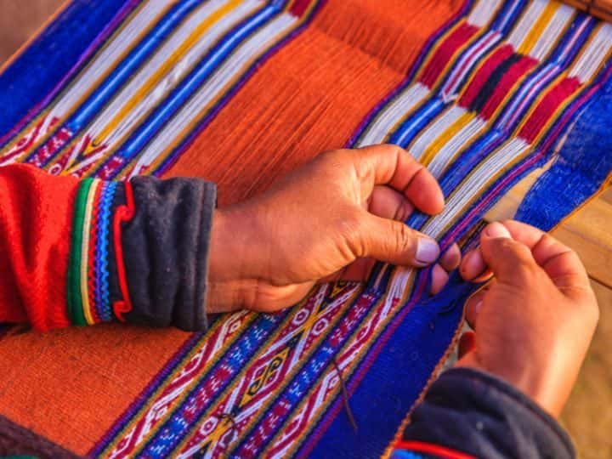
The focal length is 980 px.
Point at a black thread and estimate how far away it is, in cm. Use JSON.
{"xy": [345, 396], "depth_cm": 64.8}
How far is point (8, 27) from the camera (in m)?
0.95
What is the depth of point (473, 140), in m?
0.75
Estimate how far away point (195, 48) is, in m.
0.80
